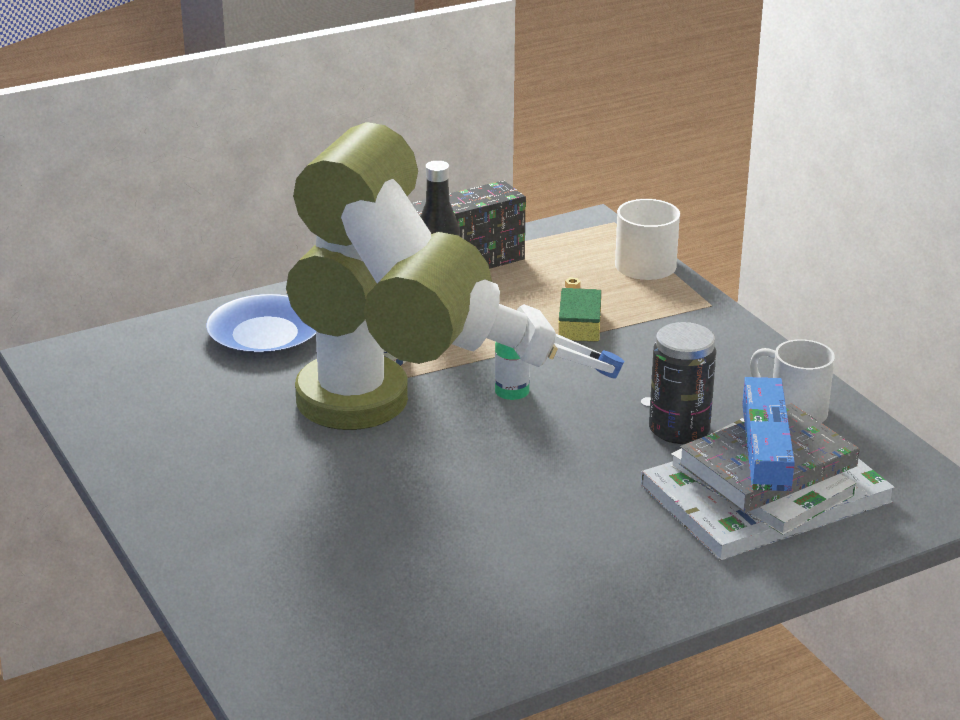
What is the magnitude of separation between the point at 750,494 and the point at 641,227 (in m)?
0.634

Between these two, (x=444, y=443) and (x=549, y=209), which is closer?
(x=444, y=443)

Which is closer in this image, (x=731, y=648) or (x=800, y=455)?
(x=800, y=455)

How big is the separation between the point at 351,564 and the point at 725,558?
424mm

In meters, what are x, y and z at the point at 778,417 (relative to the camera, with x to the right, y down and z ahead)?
(0.349, 0.067, 2.151)

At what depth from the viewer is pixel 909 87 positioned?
8.540 ft

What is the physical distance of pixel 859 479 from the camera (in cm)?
218.9

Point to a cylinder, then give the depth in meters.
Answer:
[611, 361], 2.179 meters

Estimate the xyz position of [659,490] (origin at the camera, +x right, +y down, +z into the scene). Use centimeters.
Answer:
(21.3, 15.5, 218.0)

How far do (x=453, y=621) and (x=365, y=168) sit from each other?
1.763 feet

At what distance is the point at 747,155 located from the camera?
16.305ft

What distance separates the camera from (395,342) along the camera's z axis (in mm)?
2087

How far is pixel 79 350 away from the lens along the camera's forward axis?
2485 millimetres

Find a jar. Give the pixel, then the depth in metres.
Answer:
[682, 382], 2.241 metres

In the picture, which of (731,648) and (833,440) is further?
(731,648)

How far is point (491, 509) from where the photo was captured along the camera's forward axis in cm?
217.2

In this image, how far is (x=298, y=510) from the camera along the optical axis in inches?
85.39

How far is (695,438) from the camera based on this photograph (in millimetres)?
2286

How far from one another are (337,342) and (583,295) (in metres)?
0.418
